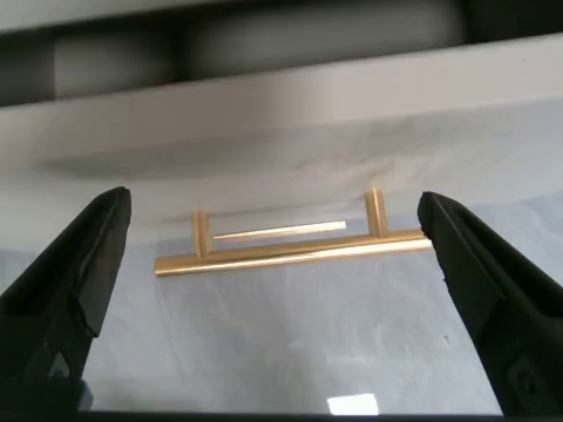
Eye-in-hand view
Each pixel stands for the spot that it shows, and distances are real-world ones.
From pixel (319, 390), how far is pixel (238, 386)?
About 59 mm
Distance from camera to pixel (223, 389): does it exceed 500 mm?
No
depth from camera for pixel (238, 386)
About 281 mm
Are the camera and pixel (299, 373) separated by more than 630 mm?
No
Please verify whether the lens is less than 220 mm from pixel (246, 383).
No
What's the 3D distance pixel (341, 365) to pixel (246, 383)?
About 72 mm
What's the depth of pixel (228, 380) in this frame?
About 283 mm
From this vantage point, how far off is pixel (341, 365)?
About 288 mm
